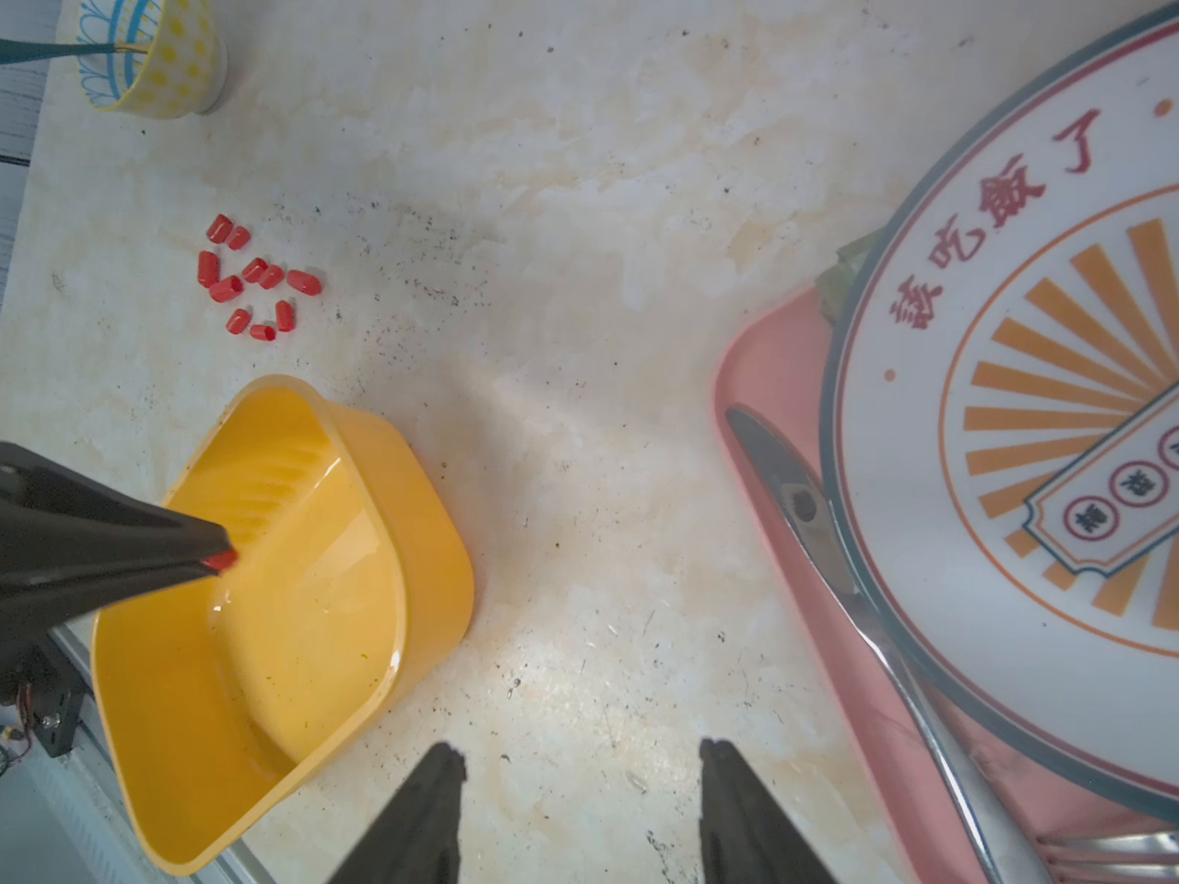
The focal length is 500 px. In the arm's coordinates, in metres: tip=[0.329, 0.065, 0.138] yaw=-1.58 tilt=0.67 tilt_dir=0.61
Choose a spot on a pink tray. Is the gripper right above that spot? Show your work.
Pink tray: pixel (772, 363)
Where the gripper would land: (711, 615)
Gap right in the image ≈ 0.026 m
Gap up in the image ≈ 0.097 m
Image right, in the arm's axes = (cos(yaw), sin(yaw)) = (cos(-1.58), sin(-1.58)) = (-0.009, -1.000)
Image up, in the arm's axes = (-sin(yaw), cos(yaw)) = (1.000, -0.009)
Move = gap right × image right + gap up × image up = 0.026 × (-0.009, -1.000) + 0.097 × (1.000, -0.009) = (0.097, -0.027) m
Goal = tip + move = (0.329, 0.065) + (0.097, -0.027) = (0.426, 0.038) m
Length of the move = √(0.097² + (-0.027)²) = 0.101 m
Lined up (within 0.02 m)? 0.101 ≥ 0.02, so no
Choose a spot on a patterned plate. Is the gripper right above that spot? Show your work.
Patterned plate: pixel (1062, 428)
Where the gripper would land: (711, 615)
Gap right in the image ≈ 0.111 m
Gap up in the image ≈ 0.067 m
Image right, in the arm's axes = (cos(yaw), sin(yaw)) = (cos(-1.58), sin(-1.58)) = (-0.009, -1.000)
Image up, in the arm's axes = (-sin(yaw), cos(yaw)) = (1.000, -0.009)
Move = gap right × image right + gap up × image up = 0.111 × (-0.009, -1.000) + 0.067 × (1.000, -0.009) = (0.066, -0.112) m
Goal = tip + move = (0.329, 0.065) + (0.066, -0.112) = (0.395, -0.047) m
Length of the move = √(0.066² + (-0.112)²) = 0.130 m
Lined up (within 0.02 m)? 0.130 ≥ 0.02, so no
